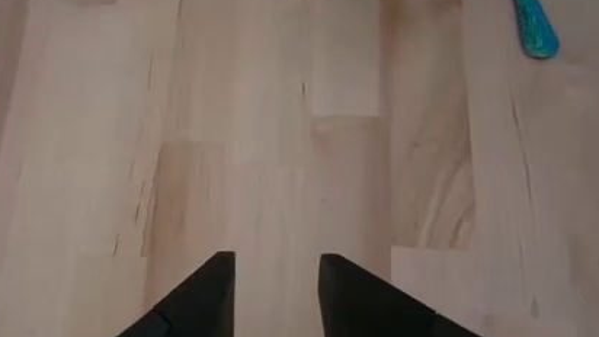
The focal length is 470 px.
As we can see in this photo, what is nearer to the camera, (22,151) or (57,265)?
(57,265)

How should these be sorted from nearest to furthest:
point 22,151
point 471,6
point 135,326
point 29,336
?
point 135,326
point 29,336
point 22,151
point 471,6

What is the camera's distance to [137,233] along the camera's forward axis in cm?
27.2

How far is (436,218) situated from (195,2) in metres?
0.212

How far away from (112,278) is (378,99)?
0.193m

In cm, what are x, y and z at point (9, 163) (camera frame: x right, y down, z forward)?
(-18.9, -0.4, 28.7)

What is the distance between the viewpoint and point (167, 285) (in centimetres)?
26.2

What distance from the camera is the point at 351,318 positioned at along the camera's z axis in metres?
0.085

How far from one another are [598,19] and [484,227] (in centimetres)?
15.1

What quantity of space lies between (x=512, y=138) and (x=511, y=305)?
0.095 metres

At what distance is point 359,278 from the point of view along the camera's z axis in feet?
0.302

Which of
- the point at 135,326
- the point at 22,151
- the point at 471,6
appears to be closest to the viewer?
the point at 135,326

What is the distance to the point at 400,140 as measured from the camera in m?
0.289

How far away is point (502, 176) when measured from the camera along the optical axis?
0.923ft

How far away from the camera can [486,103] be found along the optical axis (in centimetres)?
29.6

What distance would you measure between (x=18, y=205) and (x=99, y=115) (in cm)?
7.7

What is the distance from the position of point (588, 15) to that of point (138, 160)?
29.0 cm

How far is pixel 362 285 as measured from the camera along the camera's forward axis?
0.285ft

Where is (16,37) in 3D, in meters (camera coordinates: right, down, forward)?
(-0.202, -0.095, 0.319)

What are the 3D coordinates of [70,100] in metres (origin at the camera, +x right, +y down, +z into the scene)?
(-0.153, -0.046, 0.301)

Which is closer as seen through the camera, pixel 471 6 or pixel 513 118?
pixel 513 118

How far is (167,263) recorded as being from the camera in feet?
0.872
